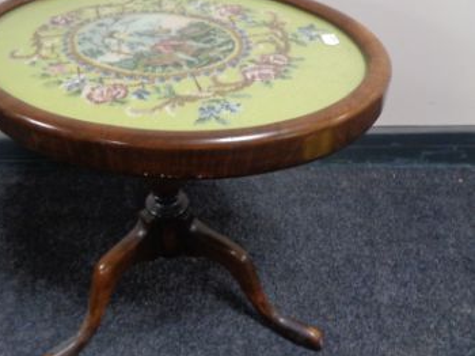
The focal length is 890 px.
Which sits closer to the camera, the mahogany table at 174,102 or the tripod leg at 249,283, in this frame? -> The mahogany table.
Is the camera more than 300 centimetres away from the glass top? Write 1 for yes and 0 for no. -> 0
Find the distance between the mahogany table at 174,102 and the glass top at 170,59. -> About 13 centimetres.
